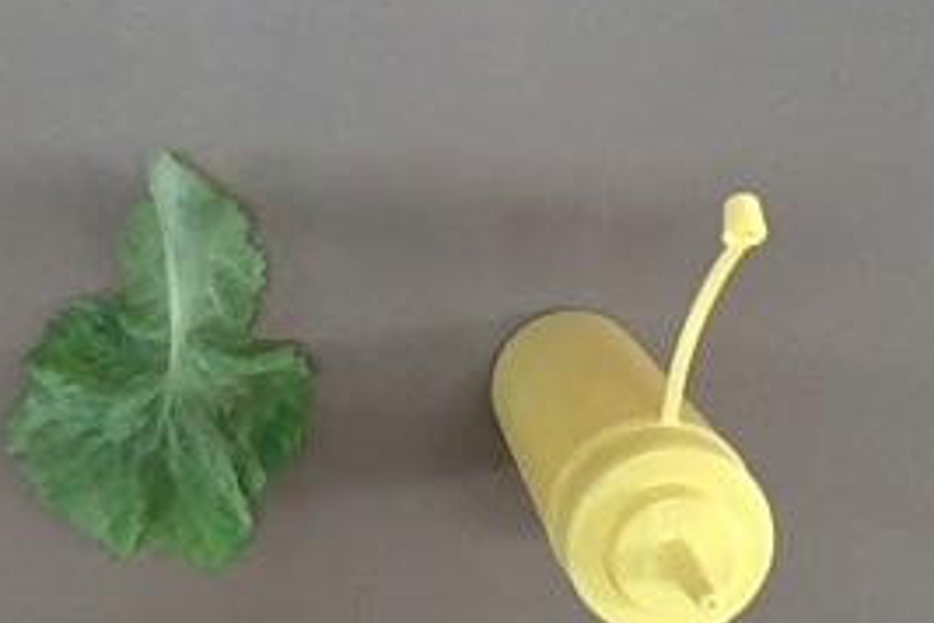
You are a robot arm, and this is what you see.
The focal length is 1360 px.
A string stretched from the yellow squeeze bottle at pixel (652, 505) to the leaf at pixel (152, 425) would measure 223 mm.
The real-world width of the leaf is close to 109 mm.
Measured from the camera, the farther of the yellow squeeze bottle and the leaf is the leaf.
